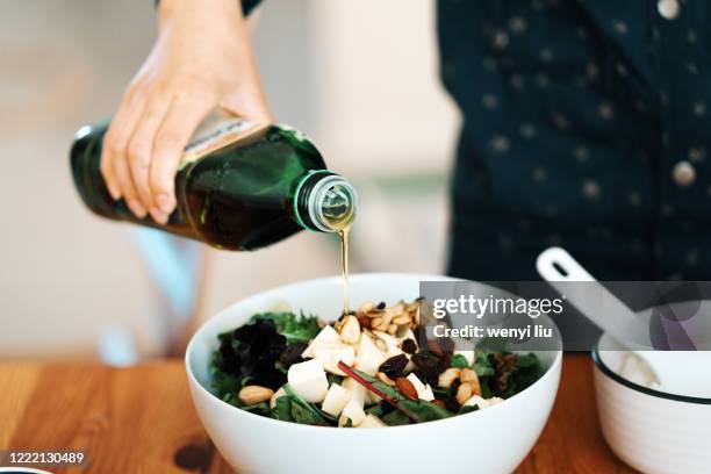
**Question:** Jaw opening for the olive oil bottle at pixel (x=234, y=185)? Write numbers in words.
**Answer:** Three inches.

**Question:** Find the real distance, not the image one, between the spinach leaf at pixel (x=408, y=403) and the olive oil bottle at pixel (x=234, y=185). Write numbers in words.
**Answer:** Eight inches.

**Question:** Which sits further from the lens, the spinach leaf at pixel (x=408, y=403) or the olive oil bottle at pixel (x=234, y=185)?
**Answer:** The olive oil bottle.

